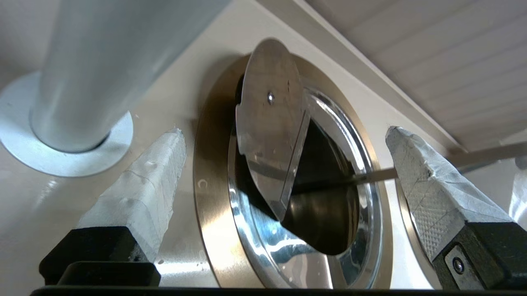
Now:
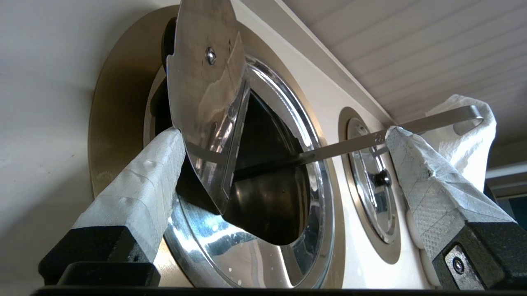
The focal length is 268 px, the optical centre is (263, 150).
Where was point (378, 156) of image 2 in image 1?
hidden
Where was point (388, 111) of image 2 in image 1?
[454, 136]
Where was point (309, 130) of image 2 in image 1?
[362, 154]
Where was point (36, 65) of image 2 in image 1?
[167, 105]
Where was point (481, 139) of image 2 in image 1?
out of view
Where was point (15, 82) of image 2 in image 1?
[156, 116]
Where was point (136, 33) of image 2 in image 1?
[226, 76]
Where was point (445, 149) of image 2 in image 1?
[521, 182]
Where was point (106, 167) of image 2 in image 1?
[202, 176]
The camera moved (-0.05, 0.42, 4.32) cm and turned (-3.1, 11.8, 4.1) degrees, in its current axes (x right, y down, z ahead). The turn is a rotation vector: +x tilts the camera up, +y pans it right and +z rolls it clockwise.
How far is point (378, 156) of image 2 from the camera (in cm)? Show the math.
In image 1: hidden, so can't triangulate
Depth by eye ~ 63.2 cm
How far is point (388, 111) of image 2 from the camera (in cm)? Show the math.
In image 1: (454, 136)
Lens distortion: small
With the camera's turn undone = (454, 136) rotated by (3.1, -11.8, -4.1) degrees = (380, 113)
Shift in x = 380 - 388 = -8 px, too small to triangulate
Depth by eye ~ 79.8 cm
